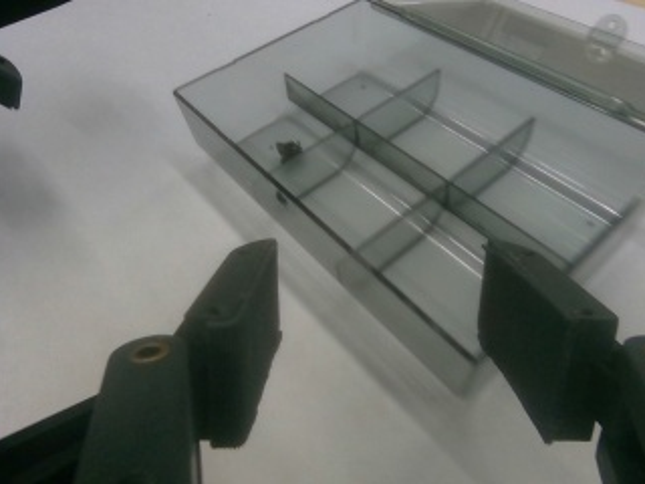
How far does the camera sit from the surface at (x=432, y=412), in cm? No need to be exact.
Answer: About 15 centimetres
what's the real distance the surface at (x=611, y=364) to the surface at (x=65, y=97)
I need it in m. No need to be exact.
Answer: About 0.34 metres
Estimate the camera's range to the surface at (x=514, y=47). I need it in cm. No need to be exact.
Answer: About 28 centimetres
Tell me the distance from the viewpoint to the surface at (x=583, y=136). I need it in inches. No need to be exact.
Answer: About 8 inches
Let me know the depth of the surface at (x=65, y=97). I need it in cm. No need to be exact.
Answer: About 30 centimetres
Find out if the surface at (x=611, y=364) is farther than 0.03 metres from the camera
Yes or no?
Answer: Yes
